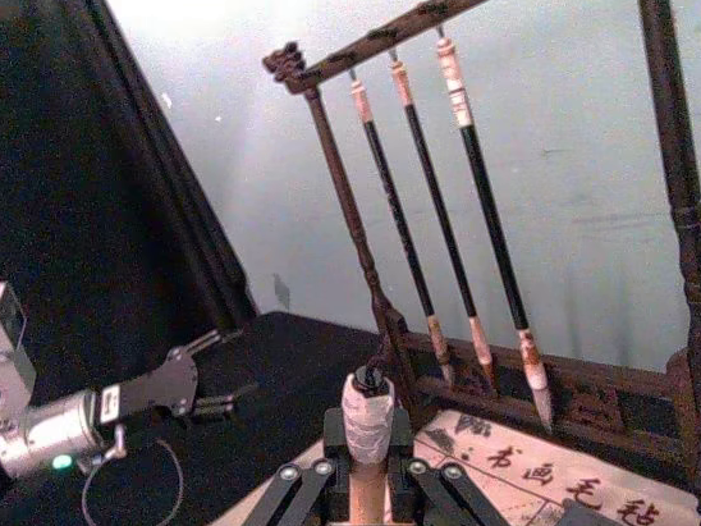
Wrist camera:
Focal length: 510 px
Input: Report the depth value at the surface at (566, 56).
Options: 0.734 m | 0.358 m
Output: 0.358 m
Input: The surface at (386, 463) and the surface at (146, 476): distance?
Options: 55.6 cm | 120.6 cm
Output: 55.6 cm
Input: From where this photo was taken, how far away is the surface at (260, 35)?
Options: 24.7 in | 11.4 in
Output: 24.7 in
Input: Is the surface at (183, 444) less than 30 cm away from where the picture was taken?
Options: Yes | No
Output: No
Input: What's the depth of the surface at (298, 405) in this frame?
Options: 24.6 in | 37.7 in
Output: 24.6 in
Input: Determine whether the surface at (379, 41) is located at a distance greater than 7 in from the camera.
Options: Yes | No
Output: Yes
